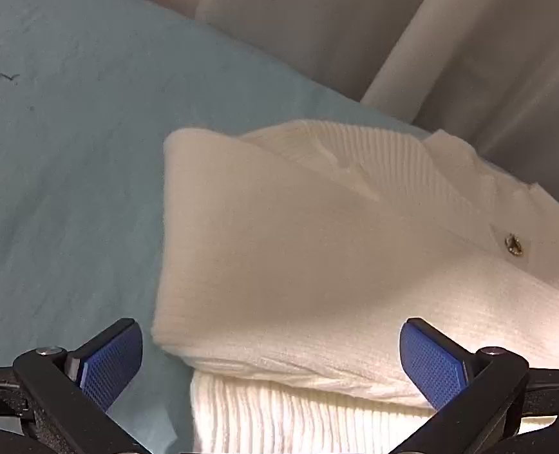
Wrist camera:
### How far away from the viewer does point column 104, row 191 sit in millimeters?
230 mm

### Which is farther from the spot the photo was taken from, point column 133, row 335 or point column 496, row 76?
point column 496, row 76

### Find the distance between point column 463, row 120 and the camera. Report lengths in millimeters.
459 mm

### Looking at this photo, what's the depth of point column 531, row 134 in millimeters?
448 mm

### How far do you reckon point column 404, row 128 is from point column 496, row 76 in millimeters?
139 mm

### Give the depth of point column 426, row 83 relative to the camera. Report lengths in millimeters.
420 mm

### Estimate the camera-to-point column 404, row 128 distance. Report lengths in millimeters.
369 mm

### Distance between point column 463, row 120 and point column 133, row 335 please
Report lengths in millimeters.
425 mm

